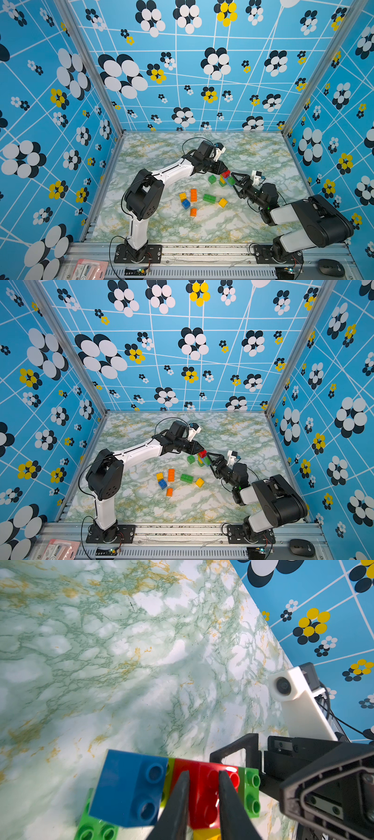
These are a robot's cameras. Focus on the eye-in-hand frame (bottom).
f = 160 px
What does the arm have to do, in the gripper's frame, to bring its fingertips to the red brick at <205, 788> in cm? Answer in JSON. Count right and down and forward as positive.
Answer:
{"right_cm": 0.3, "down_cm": 0.1, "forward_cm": -0.4}
lateral delta fingertips to the blue brick at <126, 785>
Use cm. Answer in JSON. Use signs: + is right.
Answer:
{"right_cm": -3.9}
